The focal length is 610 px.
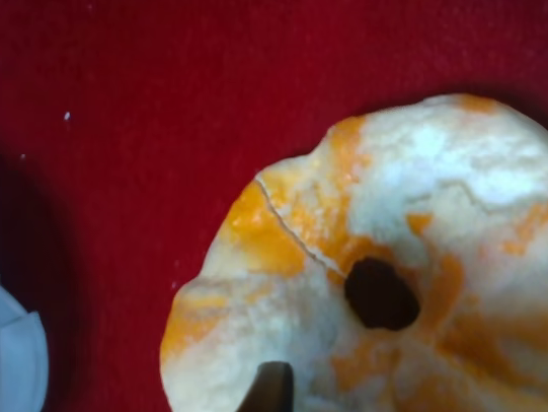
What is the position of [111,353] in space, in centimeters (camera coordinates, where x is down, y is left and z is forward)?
(4.0, 4.3, 16.8)

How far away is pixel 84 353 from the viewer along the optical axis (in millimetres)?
169

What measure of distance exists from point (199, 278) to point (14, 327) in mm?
47

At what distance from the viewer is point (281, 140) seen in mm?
159

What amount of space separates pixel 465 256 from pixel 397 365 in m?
0.03

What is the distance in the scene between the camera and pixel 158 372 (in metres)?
0.17

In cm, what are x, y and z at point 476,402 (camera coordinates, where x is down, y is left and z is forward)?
(3.7, -3.8, 11.4)

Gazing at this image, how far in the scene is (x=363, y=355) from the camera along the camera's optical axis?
130 millimetres

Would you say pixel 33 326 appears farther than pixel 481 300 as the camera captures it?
Yes

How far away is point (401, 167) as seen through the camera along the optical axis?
137 millimetres

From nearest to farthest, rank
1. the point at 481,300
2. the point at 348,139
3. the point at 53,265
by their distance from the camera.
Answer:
the point at 481,300 → the point at 348,139 → the point at 53,265

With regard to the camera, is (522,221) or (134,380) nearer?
(522,221)

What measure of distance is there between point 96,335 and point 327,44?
0.322 feet

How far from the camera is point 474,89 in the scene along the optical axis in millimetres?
153

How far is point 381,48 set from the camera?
155 mm

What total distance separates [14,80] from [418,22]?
0.10m

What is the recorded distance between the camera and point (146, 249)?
0.17m

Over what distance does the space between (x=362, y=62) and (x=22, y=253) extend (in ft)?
0.34

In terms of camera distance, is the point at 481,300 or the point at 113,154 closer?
the point at 481,300

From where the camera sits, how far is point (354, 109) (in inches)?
6.17

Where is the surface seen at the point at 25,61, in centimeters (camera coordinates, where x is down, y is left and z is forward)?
(-3.8, 6.4, 16.4)

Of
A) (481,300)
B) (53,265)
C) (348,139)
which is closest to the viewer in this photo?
(481,300)

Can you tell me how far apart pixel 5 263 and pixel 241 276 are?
68 millimetres
